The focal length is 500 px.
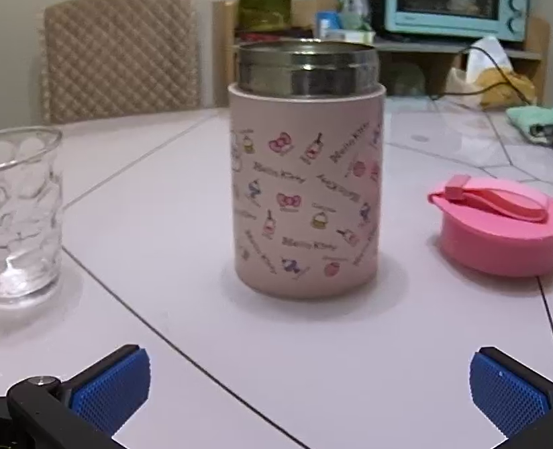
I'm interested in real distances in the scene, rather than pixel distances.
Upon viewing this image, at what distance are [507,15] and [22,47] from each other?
1.346m

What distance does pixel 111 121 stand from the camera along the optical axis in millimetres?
639

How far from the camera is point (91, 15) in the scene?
1.132 m

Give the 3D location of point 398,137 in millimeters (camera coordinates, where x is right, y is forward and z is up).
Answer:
(133, 539, 96)

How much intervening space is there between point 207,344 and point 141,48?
44.20 inches

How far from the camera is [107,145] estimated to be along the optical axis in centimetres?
53.8

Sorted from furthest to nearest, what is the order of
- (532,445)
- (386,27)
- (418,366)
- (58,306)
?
(386,27)
(58,306)
(418,366)
(532,445)

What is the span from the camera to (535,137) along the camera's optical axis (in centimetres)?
52.6

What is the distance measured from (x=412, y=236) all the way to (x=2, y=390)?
0.862 ft

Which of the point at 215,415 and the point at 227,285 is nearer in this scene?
the point at 215,415

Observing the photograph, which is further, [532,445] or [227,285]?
[227,285]

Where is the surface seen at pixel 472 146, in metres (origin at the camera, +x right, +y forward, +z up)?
(0.212, 0.514, 0.085)

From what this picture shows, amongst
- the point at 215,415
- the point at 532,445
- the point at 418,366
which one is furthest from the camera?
the point at 418,366

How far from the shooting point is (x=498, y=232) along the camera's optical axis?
0.841 feet

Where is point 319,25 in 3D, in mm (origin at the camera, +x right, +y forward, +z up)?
(113, 1306, 548)

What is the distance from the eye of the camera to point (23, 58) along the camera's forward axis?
1.252m

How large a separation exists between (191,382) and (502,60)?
71.6 cm

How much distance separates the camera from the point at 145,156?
0.493 meters

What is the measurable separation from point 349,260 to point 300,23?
4.044ft

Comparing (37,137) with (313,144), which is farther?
(37,137)

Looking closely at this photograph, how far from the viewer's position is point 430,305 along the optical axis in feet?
0.843

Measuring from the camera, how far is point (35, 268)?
10.04 inches

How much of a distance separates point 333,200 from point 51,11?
1167mm
